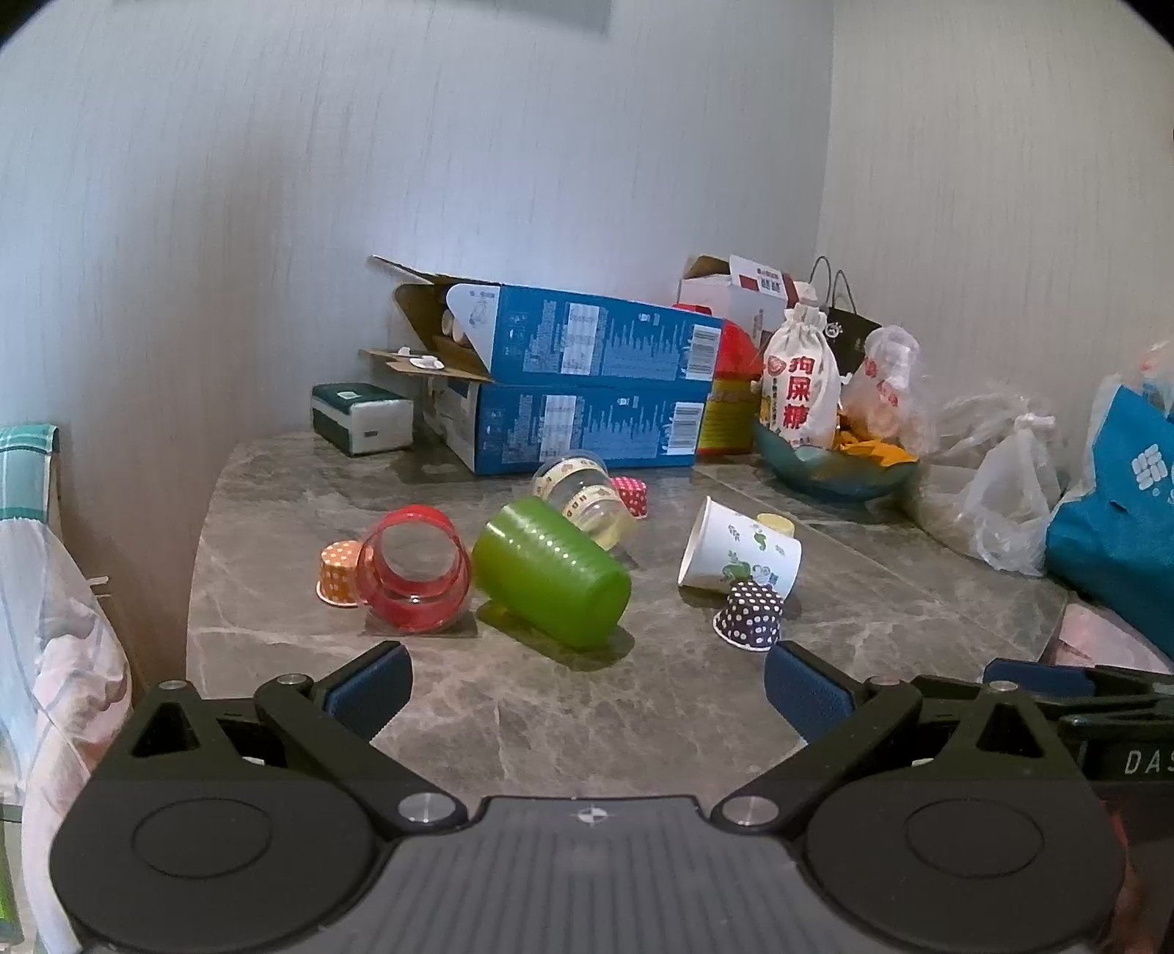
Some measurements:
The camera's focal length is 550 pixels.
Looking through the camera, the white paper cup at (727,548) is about 15.2 inches away.
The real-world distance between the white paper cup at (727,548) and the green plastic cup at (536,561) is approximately 5.8 inches.
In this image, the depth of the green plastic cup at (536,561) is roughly 12.6 inches.
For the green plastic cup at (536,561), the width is 2.5 inches.
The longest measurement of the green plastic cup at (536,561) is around 3.9 inches.
